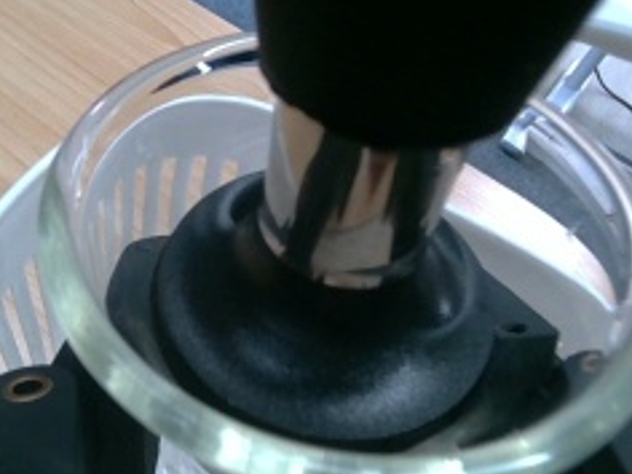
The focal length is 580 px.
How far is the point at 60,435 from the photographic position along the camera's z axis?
0.059 m

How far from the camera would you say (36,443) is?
0.189 feet

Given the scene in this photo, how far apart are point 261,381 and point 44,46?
26.3cm

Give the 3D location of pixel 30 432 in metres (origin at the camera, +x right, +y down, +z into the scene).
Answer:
(-0.031, 0.021, 0.059)

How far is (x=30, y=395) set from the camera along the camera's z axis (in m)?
0.066

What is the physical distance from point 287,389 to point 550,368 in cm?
3.5

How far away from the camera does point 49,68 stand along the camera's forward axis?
0.264 meters

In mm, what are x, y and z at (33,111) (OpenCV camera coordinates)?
(-125, -56, 245)

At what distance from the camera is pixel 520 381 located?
78mm

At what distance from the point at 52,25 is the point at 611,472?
305 millimetres

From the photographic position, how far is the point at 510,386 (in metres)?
0.078

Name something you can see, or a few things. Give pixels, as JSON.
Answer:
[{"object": "glass bowl", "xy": [76, 269]}]

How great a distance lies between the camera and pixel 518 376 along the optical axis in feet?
0.256

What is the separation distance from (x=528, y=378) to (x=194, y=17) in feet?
0.974

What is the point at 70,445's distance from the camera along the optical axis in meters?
0.058
